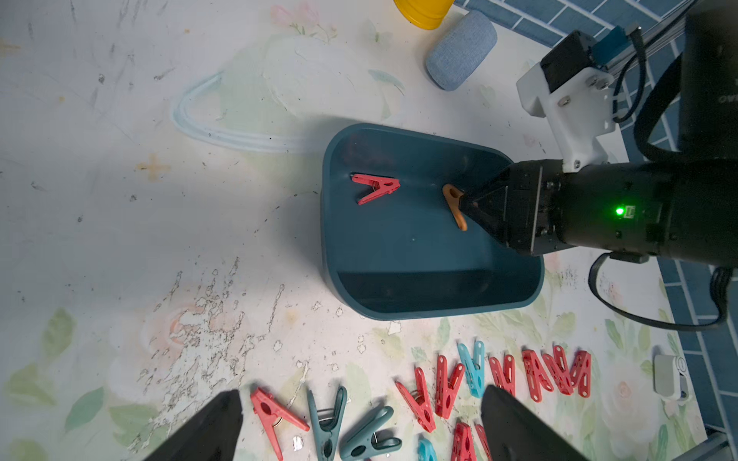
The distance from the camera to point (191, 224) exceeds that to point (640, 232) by 8 cm.
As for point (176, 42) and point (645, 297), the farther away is point (645, 297).
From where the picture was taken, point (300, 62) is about 30 cm away.
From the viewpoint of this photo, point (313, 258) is 26 cm away.
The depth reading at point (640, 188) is 15 cm.
